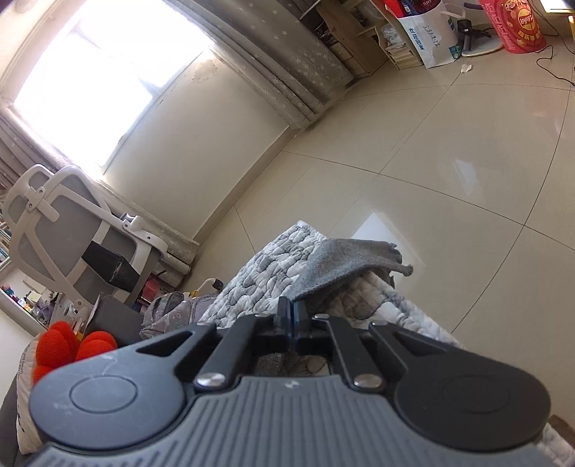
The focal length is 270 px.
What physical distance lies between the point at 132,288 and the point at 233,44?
5.461ft

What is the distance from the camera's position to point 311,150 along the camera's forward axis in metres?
1.626

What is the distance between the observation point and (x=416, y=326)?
0.124m

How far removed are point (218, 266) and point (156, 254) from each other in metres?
0.557

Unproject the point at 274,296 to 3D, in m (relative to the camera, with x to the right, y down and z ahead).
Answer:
(-0.014, 0.053, 0.239)

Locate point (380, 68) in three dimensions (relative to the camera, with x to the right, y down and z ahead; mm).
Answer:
(696, -1302, 1667)

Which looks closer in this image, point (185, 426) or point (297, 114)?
point (185, 426)

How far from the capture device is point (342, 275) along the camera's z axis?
0.143m

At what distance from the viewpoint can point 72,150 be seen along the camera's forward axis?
1569 mm

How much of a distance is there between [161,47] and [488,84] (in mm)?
2186

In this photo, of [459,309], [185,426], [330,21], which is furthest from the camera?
[330,21]

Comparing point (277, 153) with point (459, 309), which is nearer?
point (459, 309)

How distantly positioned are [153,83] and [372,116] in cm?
165.2

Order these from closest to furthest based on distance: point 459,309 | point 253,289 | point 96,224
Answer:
1. point 253,289
2. point 459,309
3. point 96,224

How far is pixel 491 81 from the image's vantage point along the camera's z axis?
0.695 metres

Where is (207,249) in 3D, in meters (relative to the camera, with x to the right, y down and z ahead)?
(-0.623, 0.084, 1.964)

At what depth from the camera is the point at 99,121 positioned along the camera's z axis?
5.261ft

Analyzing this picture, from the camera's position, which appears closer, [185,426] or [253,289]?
[185,426]

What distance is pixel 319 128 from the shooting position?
175.2 cm

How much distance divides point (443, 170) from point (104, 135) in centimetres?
227.7

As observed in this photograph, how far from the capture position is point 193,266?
6.567ft

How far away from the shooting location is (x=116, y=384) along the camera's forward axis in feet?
0.150

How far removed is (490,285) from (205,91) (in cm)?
213.5
